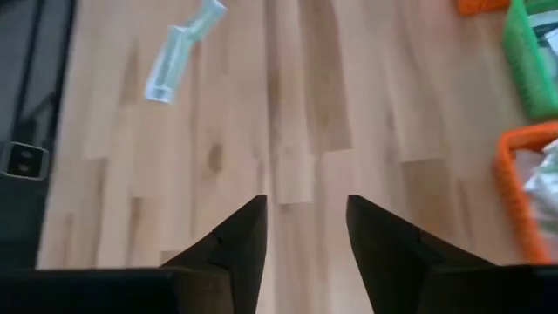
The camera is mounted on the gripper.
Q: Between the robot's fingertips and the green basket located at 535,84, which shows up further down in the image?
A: the robot's fingertips
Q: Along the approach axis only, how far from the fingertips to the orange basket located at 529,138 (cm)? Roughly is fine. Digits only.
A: 10
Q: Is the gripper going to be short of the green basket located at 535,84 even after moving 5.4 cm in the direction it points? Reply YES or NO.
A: YES
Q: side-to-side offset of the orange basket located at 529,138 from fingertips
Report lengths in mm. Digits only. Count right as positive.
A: +167
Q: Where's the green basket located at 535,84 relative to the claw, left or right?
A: right
